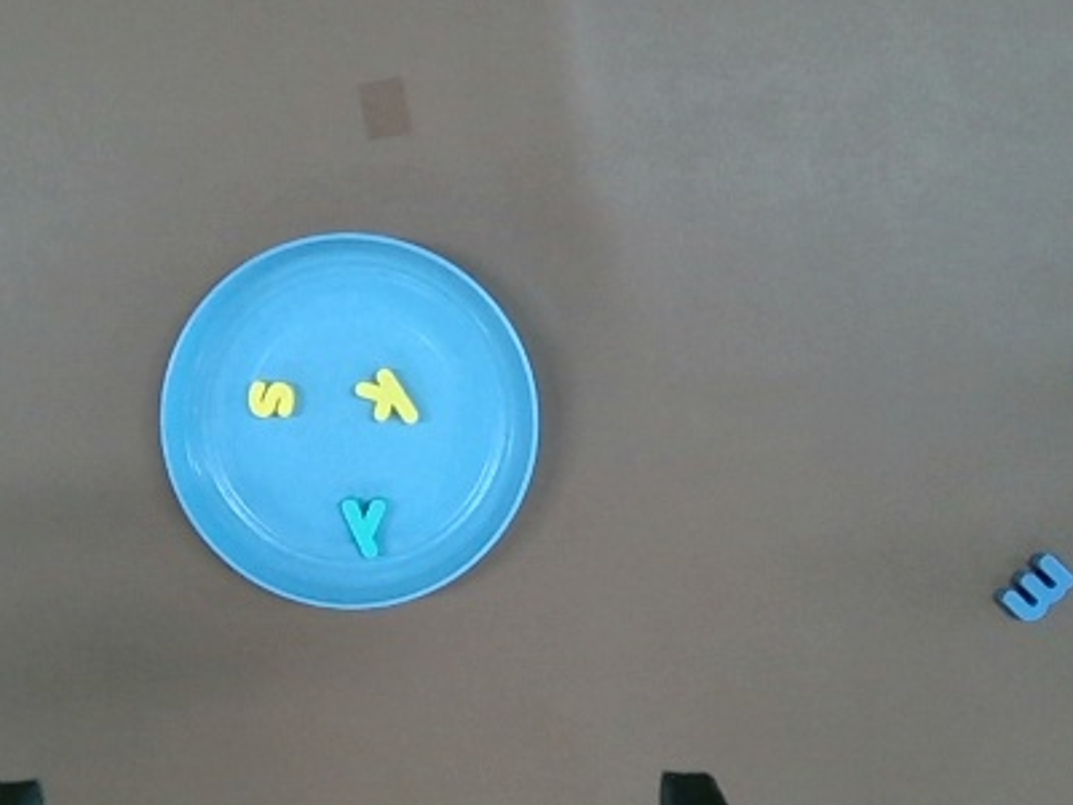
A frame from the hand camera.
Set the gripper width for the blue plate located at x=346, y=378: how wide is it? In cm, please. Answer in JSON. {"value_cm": 19.7}
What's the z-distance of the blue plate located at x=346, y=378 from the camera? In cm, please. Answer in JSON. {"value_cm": 55.7}
